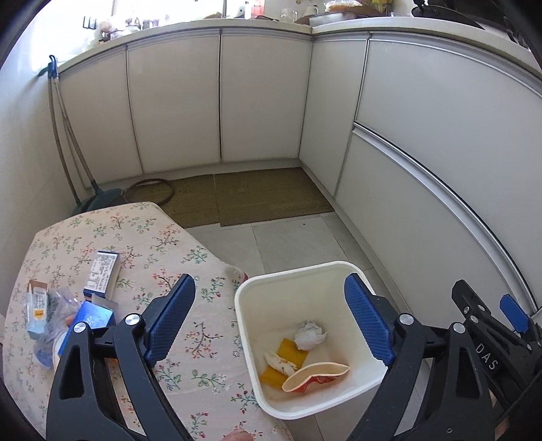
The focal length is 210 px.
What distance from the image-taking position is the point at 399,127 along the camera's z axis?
0.42 metres

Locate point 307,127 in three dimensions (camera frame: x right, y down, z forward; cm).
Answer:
(17.1, -45.0, 91.8)

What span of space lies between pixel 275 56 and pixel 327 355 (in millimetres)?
1071

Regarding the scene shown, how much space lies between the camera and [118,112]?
2.072 ft

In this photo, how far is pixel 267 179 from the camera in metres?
1.03

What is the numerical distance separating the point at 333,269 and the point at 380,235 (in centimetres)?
30.5

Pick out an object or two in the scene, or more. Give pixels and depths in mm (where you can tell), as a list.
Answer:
- small printed carton (36, 305)
- crushed red-and-cream paper cup (315, 375): 338 mm
- yellow wrapper (291, 351): 439 mm
- smaller blue box (91, 317)
- crumpled clear plastic bag (59, 305)
- dark blue carton (103, 273): 266 mm

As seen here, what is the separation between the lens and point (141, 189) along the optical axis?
35.45 inches

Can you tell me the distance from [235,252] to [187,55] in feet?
2.63

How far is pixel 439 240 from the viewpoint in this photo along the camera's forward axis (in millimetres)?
355

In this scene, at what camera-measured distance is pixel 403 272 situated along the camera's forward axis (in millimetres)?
476

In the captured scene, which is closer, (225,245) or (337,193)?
(225,245)

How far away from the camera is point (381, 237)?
55.8 cm

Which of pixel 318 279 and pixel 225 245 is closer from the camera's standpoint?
pixel 318 279

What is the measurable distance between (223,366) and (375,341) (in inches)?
8.85

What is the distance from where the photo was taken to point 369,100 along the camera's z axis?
19.46 inches

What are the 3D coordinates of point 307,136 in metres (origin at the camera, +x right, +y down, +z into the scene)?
(0.173, -0.405, 0.924)

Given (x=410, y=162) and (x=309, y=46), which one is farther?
(x=309, y=46)
